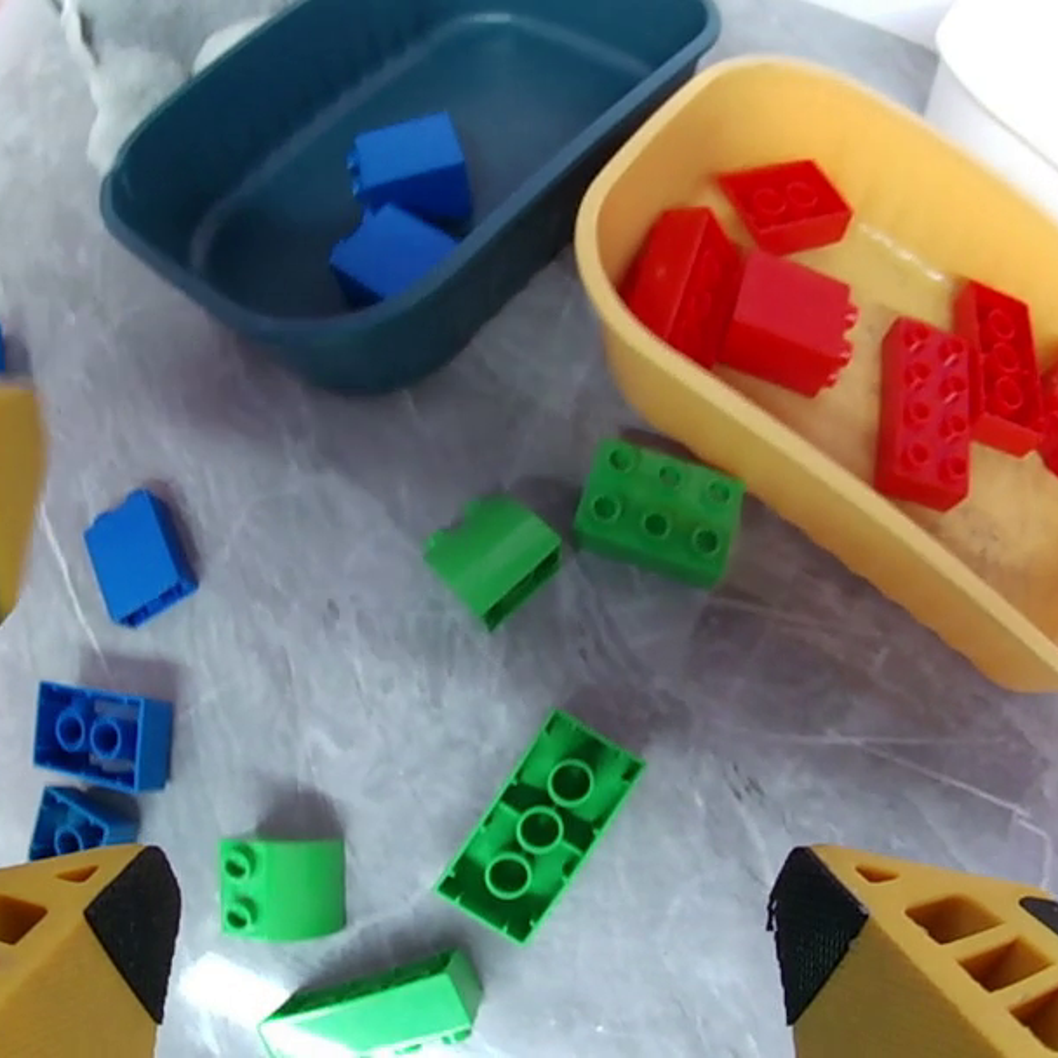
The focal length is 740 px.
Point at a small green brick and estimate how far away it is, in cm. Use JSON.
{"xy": [660, 512], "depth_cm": 21.2}
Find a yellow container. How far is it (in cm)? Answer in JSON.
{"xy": [1027, 578], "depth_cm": 20.8}
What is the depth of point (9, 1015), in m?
0.05
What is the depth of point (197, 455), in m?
0.26
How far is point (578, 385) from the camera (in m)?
0.25
